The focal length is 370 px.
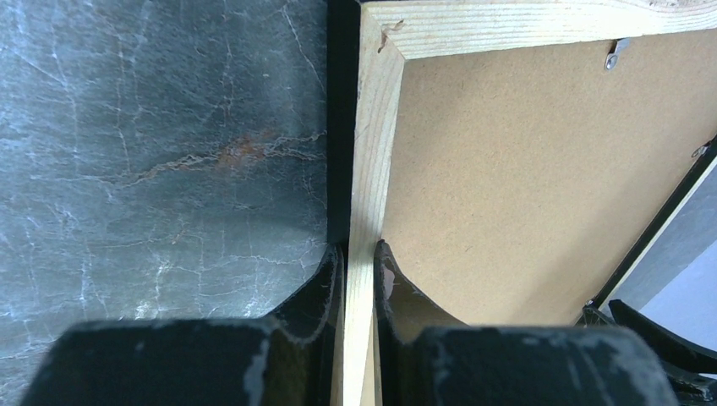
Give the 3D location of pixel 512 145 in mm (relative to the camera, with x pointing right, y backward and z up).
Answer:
(70, -173, 28)

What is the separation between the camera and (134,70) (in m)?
0.09

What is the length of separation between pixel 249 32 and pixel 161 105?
3.1cm

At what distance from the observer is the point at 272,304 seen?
0.550 ft

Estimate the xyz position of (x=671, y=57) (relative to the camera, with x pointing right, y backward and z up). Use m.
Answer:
(0.167, -0.196, 0.080)

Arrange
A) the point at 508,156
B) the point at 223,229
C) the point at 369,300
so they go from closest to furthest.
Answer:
the point at 369,300 < the point at 223,229 < the point at 508,156

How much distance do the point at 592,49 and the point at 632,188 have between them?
0.18 meters

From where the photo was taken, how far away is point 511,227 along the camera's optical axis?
0.22 metres

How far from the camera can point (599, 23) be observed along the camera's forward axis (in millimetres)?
149

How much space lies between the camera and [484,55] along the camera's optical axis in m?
0.13

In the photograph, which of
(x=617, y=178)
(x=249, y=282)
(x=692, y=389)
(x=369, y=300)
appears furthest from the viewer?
(x=692, y=389)

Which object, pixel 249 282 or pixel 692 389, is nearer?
pixel 249 282

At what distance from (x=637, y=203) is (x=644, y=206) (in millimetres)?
27

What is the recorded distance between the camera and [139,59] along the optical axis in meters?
0.09

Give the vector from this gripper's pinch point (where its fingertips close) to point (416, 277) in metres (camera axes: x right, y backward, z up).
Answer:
(0.031, -0.054, -0.022)

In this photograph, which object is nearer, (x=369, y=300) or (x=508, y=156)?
(x=369, y=300)

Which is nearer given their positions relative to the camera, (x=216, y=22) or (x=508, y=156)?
(x=216, y=22)

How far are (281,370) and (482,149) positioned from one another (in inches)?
5.85

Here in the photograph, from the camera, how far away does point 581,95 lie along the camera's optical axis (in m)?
0.17

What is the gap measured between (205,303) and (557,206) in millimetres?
215

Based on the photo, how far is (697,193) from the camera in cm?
39.2

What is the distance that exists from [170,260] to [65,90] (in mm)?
63

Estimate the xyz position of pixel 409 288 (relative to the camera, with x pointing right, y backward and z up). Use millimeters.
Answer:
(12, -95, -22)

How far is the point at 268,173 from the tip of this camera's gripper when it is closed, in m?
0.05

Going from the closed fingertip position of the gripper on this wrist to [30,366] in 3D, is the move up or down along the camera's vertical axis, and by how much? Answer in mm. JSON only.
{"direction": "down", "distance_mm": 38}

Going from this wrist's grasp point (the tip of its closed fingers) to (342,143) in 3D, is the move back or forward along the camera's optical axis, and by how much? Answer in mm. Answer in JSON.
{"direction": "back", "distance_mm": 21}

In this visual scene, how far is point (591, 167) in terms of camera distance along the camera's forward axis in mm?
228
